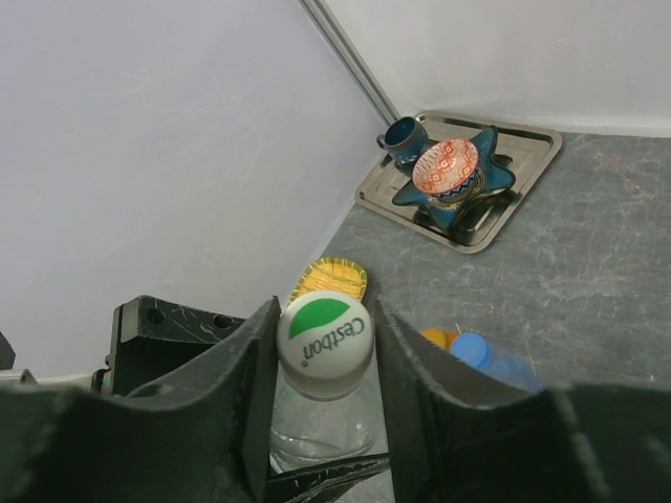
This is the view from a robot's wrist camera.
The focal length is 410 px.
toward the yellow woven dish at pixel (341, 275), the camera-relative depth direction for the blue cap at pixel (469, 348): farther
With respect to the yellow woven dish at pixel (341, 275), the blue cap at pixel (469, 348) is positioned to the right in the frame.
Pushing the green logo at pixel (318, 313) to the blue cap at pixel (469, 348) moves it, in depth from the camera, farther
